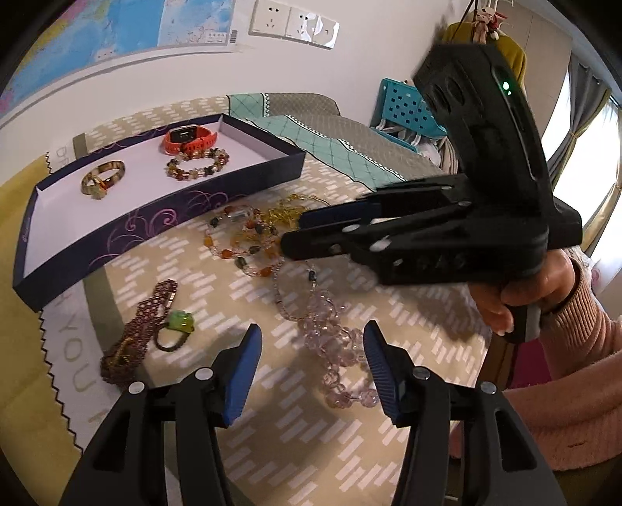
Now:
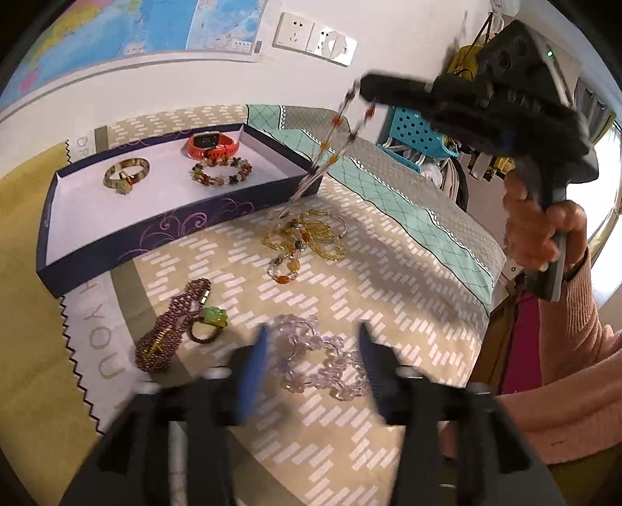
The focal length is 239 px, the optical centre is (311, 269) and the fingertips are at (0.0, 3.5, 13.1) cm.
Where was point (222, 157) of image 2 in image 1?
[198, 150]
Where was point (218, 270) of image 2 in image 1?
[188, 269]
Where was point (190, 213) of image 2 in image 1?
[157, 210]
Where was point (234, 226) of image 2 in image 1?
[207, 220]
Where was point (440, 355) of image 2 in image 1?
[445, 351]
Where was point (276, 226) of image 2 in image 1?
[252, 216]
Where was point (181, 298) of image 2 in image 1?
[148, 303]
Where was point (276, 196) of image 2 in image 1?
[252, 183]
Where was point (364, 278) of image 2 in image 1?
[354, 267]
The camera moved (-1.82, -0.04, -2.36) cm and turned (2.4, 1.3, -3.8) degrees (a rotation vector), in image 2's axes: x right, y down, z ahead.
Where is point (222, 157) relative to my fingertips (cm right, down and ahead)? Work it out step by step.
Same point in image 1: (198, 150)
Lens distortion: too large to triangulate
Depth ≈ 26.5 cm
Right of the camera ≈ -11.4 cm
Down from the camera ≈ -14.2 cm
Offset = (right, down, depth) − fingertips = (-11.4, -14.2, 26.5) − (0.0, 3.5, 13.1) = (-11.4, -17.7, 13.4) cm
Between the fingers? no
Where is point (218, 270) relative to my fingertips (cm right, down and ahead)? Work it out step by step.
Same point in image 1: (188, 269)
Lens distortion: too large to triangulate
Depth ≈ 16.8 cm
Right of the camera ≈ -6.9 cm
Down from the camera ≈ 0.1 cm
Offset = (right, down, depth) − fingertips = (-6.9, 0.1, 16.8) − (0.0, 3.5, 13.1) = (-6.9, -3.4, 3.7) cm
Between the fingers? no
